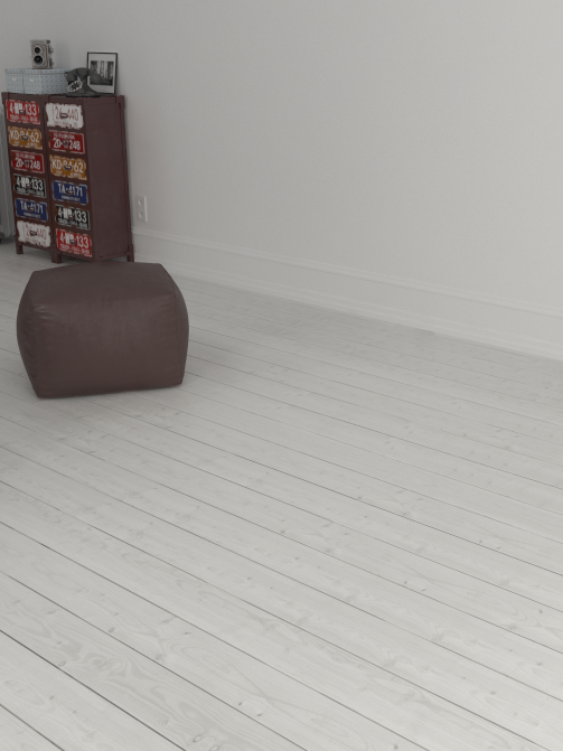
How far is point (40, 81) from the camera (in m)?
5.494
